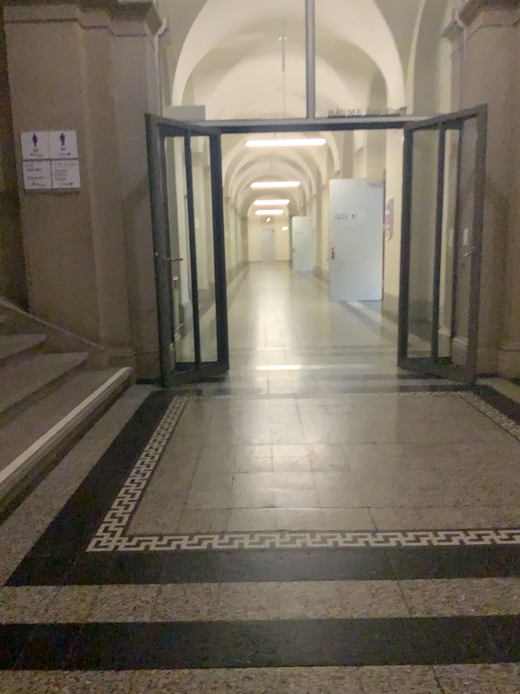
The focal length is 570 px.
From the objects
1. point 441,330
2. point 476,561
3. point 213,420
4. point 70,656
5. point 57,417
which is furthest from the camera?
point 441,330

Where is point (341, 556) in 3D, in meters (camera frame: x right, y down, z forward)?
(0.30, 0.78, 2.07)

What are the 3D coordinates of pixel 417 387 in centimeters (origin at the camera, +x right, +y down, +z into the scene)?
(122, 37, 444)

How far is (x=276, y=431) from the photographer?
11.5 feet

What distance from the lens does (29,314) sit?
4641 millimetres

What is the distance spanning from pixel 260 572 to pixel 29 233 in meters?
3.55

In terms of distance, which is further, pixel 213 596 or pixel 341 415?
pixel 341 415

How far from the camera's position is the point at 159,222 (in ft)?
14.5

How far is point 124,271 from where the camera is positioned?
4.78m

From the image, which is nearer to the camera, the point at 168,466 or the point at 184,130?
the point at 168,466

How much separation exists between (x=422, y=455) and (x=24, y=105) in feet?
12.6

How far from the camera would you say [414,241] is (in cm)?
500

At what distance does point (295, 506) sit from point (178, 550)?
57 cm

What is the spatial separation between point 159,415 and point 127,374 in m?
0.84

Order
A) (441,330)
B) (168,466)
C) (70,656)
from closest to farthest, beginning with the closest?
1. (70,656)
2. (168,466)
3. (441,330)

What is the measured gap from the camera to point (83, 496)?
2.63 m

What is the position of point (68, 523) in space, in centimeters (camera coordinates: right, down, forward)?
(-79, 76, 237)

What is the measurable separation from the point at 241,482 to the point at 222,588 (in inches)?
34.4

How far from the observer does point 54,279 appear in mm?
4574

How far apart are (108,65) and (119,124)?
0.45 m

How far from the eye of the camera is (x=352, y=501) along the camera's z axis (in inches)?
99.0

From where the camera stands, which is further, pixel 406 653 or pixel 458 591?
pixel 458 591

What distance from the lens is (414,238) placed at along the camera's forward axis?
499 cm
